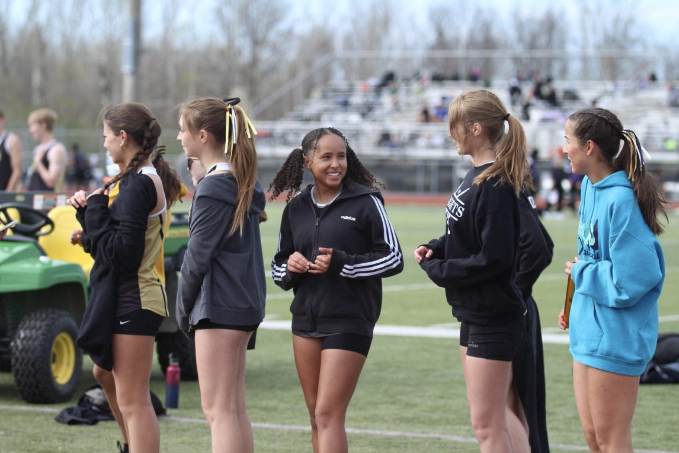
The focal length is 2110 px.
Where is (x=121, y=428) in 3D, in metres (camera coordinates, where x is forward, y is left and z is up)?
(10.65, 1.10, -1.02)

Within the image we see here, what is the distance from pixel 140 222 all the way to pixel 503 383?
1.77 m

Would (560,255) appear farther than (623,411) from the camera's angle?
Yes

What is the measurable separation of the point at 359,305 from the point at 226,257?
67 cm

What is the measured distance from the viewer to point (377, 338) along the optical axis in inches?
807

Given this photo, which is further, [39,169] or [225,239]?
[39,169]

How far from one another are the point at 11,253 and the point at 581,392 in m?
6.50

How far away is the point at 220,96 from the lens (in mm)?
9998

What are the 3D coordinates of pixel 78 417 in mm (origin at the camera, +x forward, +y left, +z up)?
(13208, 1632, -1191)

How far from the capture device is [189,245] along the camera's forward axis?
9022mm

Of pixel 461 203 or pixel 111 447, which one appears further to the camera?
pixel 111 447

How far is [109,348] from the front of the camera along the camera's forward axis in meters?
9.43

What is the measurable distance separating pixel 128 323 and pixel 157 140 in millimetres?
946

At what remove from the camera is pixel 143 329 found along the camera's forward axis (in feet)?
31.1

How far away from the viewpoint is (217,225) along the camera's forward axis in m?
8.98

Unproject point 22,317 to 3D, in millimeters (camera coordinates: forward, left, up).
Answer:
(14862, 2228, -640)

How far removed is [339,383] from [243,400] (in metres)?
0.48

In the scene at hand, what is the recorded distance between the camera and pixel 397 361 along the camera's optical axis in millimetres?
18050

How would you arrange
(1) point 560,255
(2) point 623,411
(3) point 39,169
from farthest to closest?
1. (1) point 560,255
2. (3) point 39,169
3. (2) point 623,411

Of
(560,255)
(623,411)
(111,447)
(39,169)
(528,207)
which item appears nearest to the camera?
(623,411)

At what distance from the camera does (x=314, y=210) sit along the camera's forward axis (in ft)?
31.4

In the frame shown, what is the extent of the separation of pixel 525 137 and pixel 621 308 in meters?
1.33

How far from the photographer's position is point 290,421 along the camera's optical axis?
1364 cm
